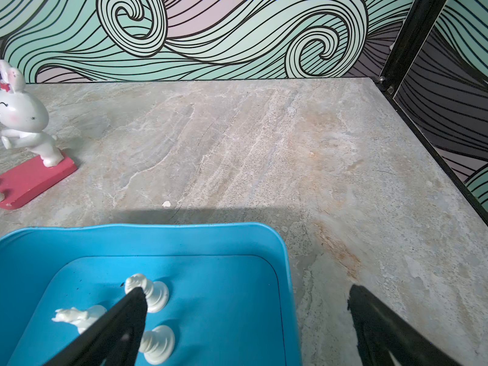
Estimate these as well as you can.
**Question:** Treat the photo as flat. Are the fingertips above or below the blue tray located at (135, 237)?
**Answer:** below

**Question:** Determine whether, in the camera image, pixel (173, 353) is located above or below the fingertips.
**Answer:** below

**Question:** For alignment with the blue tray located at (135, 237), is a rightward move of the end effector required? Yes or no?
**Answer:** no

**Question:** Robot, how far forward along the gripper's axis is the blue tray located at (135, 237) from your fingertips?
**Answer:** 49 mm

